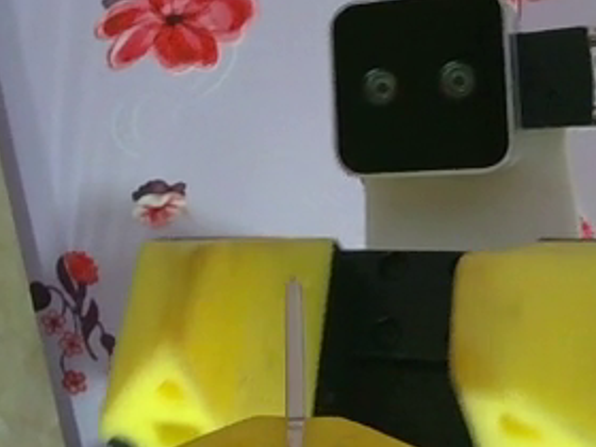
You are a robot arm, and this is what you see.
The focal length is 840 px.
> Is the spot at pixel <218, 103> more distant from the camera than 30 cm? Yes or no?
Yes.
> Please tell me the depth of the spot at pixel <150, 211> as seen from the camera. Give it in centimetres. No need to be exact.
Somewhere near 64 cm.
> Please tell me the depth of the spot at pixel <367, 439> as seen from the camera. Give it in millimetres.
It's roughly 86 mm from the lens.
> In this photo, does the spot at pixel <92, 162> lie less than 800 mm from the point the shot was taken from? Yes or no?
Yes.
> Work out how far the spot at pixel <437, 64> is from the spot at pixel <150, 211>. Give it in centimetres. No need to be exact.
Estimated: 48 cm.
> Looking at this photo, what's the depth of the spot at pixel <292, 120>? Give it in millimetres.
The camera is 615 mm from the spot at pixel <292, 120>.
